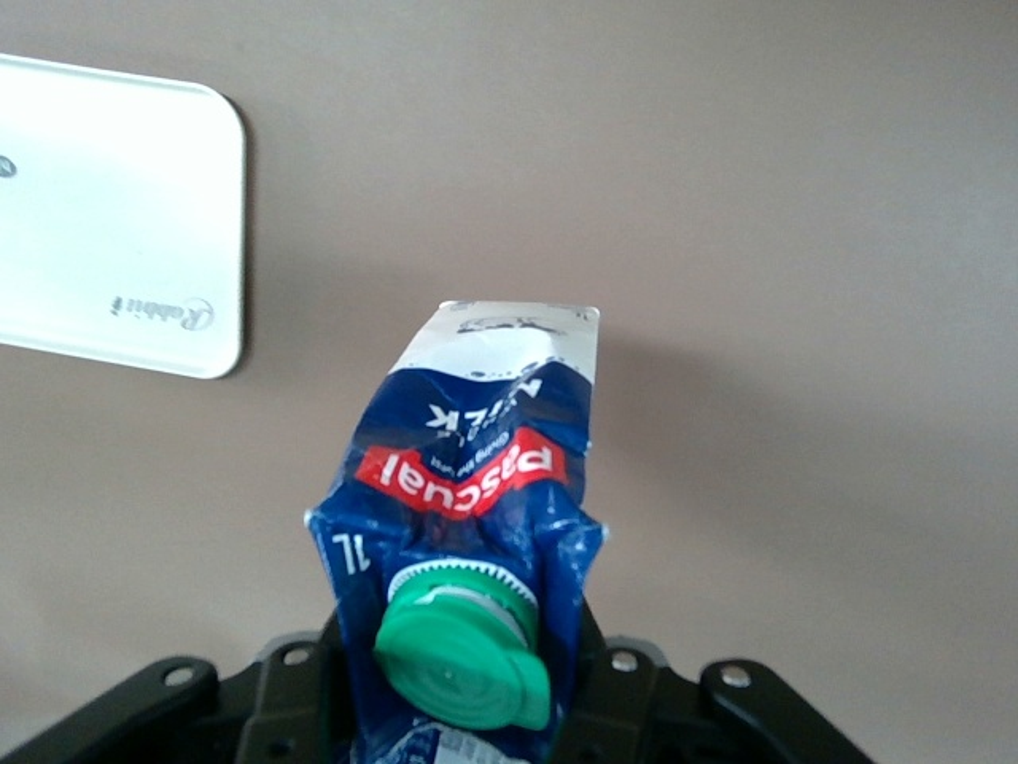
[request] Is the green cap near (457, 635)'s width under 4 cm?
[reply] Yes
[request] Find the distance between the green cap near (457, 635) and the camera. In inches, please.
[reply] Approximately 3.9 in
